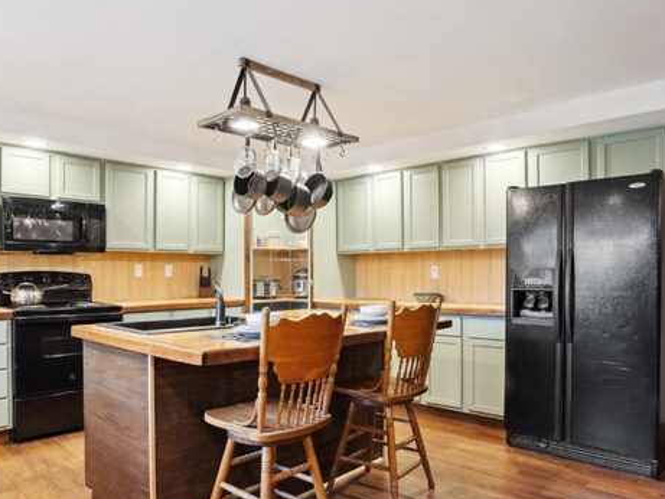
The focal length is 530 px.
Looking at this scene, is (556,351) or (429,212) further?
(429,212)

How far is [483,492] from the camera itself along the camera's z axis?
2701 mm

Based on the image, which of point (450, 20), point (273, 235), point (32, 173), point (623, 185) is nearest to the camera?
point (450, 20)

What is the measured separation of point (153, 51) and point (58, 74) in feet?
2.28

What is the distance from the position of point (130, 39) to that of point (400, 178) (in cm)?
277

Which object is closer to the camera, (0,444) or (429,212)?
(0,444)

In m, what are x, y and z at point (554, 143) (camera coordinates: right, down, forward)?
(1.60, -0.76, 3.88)

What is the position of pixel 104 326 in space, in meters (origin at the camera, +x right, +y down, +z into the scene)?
(-1.10, 0.37, 2.50)

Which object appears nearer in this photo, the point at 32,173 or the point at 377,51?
the point at 377,51

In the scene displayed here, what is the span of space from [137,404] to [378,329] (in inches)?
45.1

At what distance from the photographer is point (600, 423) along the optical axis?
3080 mm

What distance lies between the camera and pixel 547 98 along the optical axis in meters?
3.48

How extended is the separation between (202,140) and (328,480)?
9.93ft

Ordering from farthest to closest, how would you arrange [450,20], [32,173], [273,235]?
[273,235], [32,173], [450,20]

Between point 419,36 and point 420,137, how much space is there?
184cm

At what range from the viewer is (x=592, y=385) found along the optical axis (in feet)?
10.3

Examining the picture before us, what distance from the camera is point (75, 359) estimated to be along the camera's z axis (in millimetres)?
3785

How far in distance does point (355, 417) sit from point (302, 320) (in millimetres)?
1215

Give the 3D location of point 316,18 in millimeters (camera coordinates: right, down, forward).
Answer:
(-71, -1024, 2419)

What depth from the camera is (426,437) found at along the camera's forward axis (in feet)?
11.9

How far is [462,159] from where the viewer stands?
443cm

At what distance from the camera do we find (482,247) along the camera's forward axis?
14.1ft

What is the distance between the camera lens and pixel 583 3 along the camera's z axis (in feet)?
7.55
